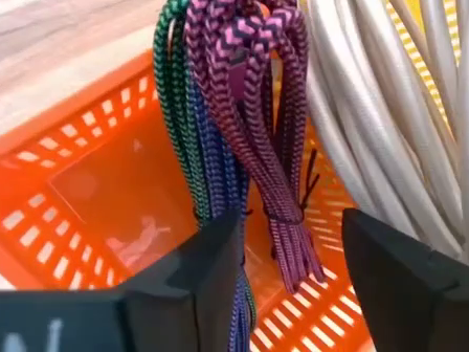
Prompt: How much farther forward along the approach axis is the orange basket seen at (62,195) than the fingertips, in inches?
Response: Approx. 1.1 inches

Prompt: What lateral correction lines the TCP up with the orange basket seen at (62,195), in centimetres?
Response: Left 9.1 centimetres

